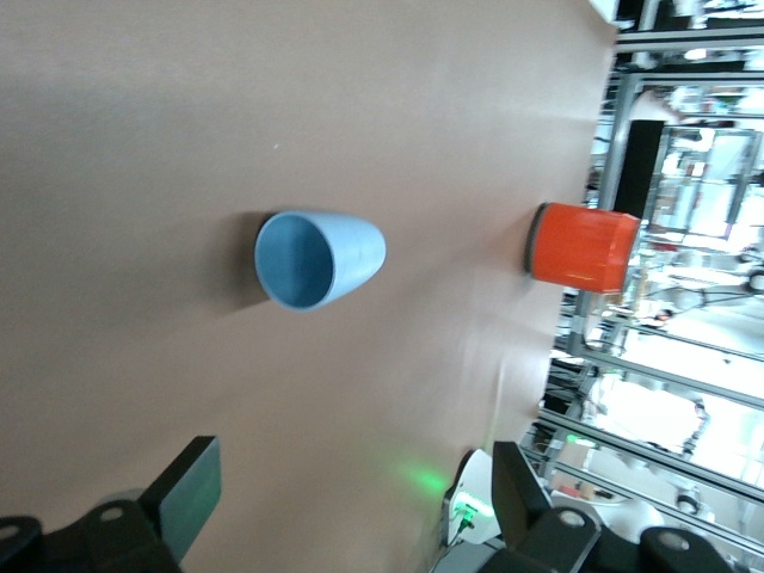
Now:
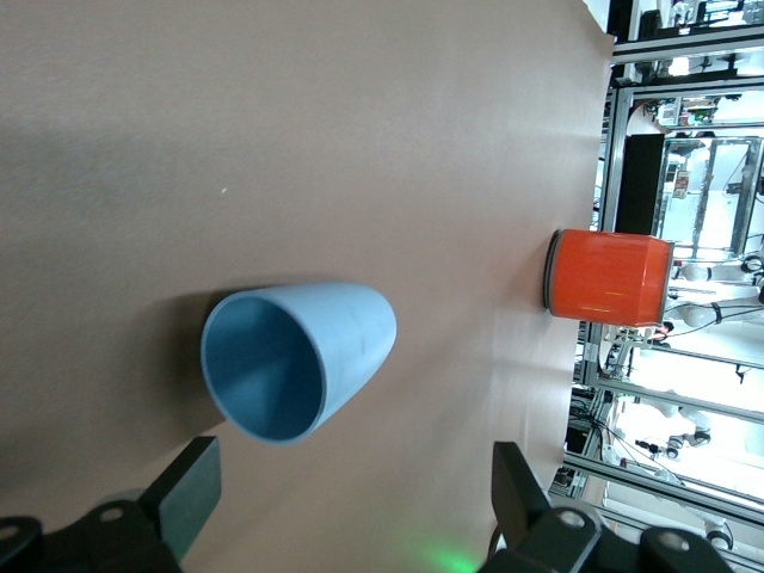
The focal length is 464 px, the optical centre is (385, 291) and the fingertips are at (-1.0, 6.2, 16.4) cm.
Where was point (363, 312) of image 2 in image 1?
[363, 236]
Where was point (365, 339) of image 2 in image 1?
[362, 255]
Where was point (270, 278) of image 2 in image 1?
[304, 207]
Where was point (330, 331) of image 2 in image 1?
[341, 244]
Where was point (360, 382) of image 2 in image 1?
[356, 283]
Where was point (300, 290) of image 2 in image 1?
[324, 215]
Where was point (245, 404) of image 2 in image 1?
[280, 283]
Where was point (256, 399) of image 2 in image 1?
[287, 282]
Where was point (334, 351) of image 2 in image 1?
[342, 258]
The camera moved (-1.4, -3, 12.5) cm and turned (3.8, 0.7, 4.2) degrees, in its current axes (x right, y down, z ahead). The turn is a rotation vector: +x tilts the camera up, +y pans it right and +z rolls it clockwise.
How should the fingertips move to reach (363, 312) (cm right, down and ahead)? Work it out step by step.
Match in image 1: (363, 236)
Lens distortion: small
Corrected for the turn = (363, 236) rotated by (-3.8, -0.7, -4.2) degrees = (355, 269)
Shift in y = 269 - 312 = -43 px
Pixels from centre = 269 - 291 = -22 px
Depth = (focal length * move down - pixels from centre * move ahead) / shift = (464 * (-3) - (-22) * 12.5) / (-43) = (-1392 - (-275)) / (-43) = -1117 / (-43) = 26.0 cm
Right of the camera = (x - centre x) * depth / focal length = (363 - 385) * 26.0 / 464 = -1.2 cm
Down from the camera = (y - centre y) * depth / focal length = (312 - 291) * 26.0 / 464 = 1.2 cm
From the fingertips = (right, down, depth) - fingertips = (-1.2, 1.2, 26.0) - (-1.0, 6.2, 16.4) = (-0.2, -5.0, 9.6) cm
Is that point where the fingertips would close? no
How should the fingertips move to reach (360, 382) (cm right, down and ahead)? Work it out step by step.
Match in image 1: (356, 283)
Lens distortion: small
Corrected for the turn = (356, 283) rotated by (-3.8, -0.7, -4.2) degrees = (351, 316)
Shift in y = 316 - 382 = -66 px
Pixels from centre = 316 - 291 = 25 px
Depth = (focal length * move down - pixels from centre * move ahead) / shift = (464 * (-3) - 25 * 12.5) / (-66) = (-1392 - 312.5) / (-66) = -1704.5 / (-66) = 25.8 cm
Right of the camera = (x - centre x) * depth / focal length = (360 - 385) * 25.8 / 464 = -1.4 cm
Down from the camera = (y - centre y) * depth / focal length = (382 - 291) * 25.8 / 464 = 5.1 cm
From the fingertips = (right, down, depth) - fingertips = (-1.4, 5.1, 25.8) - (-1.0, 6.2, 16.4) = (-0.4, -1.1, 9.4) cm
Is that point where the fingertips would close? no
